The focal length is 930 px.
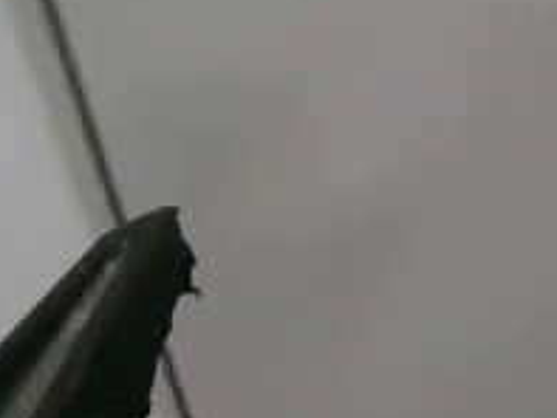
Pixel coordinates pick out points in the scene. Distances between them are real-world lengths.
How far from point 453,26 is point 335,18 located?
0.189ft

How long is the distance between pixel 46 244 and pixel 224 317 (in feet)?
1.07

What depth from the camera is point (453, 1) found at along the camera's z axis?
0.40m

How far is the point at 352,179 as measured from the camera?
42.6 centimetres

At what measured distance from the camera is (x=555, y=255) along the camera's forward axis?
50.8cm

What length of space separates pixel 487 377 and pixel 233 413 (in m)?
0.17

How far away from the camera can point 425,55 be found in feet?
1.33

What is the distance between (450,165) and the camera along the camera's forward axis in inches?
17.44

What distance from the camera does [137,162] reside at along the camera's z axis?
1.248 feet

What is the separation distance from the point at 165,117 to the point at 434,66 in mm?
120

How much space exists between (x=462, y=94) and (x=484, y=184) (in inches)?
2.23

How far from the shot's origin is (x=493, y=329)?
0.52 m

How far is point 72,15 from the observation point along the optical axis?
34.2cm

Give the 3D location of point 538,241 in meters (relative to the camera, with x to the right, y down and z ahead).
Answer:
(0.143, 0.017, 0.496)

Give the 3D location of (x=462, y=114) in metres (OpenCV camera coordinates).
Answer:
(0.086, -0.045, 0.430)

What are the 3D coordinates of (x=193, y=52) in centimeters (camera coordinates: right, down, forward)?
(-3.1, -5.9, 36.6)

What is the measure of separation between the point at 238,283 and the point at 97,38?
134mm

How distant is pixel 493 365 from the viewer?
0.55m
